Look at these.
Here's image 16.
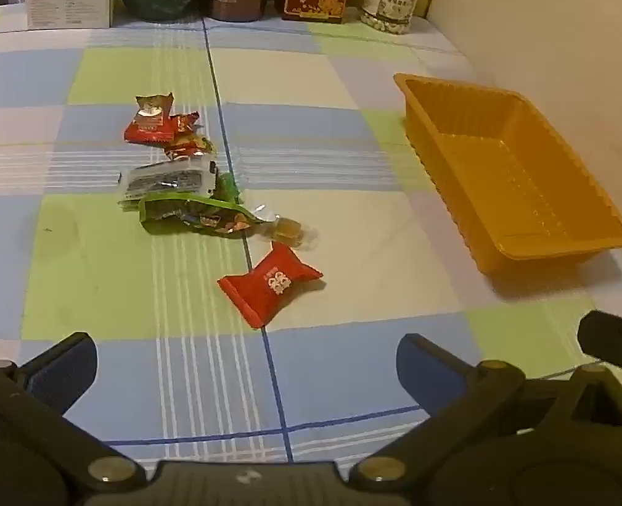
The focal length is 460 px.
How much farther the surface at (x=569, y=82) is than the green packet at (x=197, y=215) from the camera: 0.19 m.
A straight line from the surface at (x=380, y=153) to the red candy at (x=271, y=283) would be 0.24 m long.
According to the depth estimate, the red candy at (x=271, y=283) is 0.33 m from the camera.
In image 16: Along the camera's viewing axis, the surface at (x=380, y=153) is 0.50 m out.
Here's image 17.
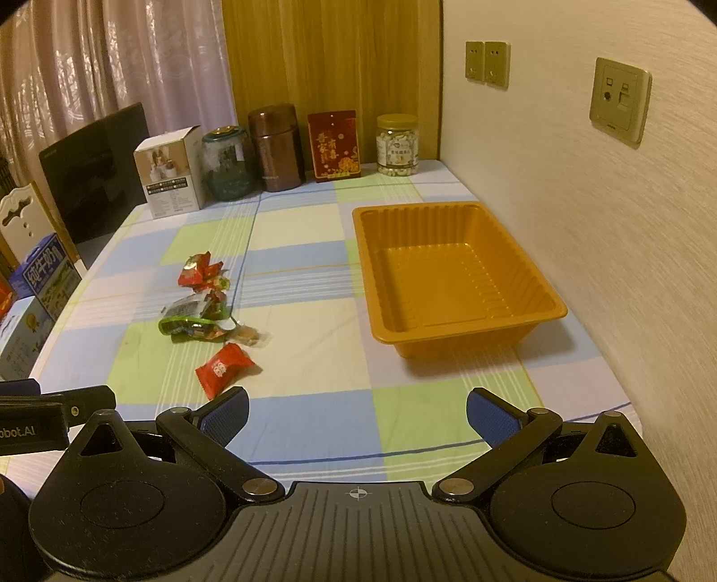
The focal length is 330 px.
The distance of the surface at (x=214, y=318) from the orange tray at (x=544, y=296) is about 0.41 m.
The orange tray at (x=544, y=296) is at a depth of 0.34 m.
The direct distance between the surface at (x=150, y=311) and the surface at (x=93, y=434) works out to 0.47 m.
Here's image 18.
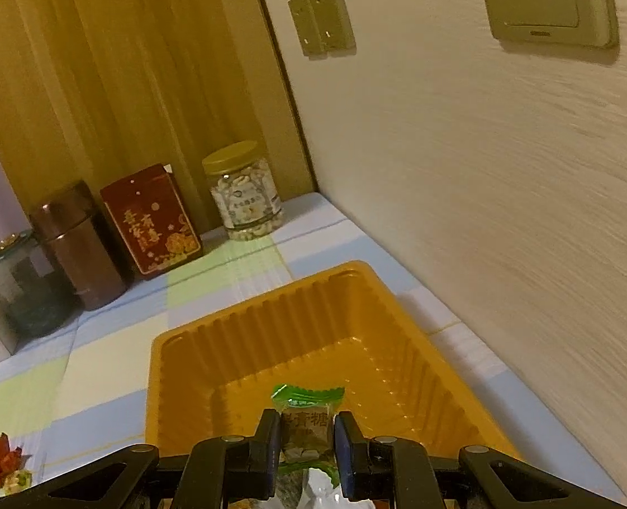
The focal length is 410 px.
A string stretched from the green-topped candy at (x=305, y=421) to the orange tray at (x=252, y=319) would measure 0.25 m.
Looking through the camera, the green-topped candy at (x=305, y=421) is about 0.13 m away.
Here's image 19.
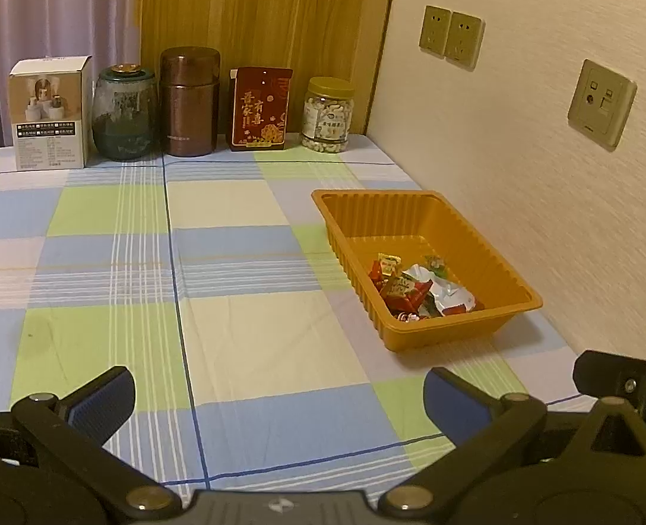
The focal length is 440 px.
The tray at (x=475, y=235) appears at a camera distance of 0.58 m.
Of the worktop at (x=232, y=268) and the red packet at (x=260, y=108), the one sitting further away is the red packet.
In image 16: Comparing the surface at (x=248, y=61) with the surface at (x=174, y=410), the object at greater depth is the surface at (x=248, y=61).
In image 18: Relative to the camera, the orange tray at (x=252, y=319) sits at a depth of 0.37 m.
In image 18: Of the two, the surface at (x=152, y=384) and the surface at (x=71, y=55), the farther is the surface at (x=71, y=55).
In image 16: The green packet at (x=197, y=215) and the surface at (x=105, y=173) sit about 0.11 m from each other.
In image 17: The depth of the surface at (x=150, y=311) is 0.45 m.
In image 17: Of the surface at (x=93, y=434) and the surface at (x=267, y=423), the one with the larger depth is the surface at (x=267, y=423).
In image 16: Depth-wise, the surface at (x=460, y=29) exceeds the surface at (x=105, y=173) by 0.36 m.
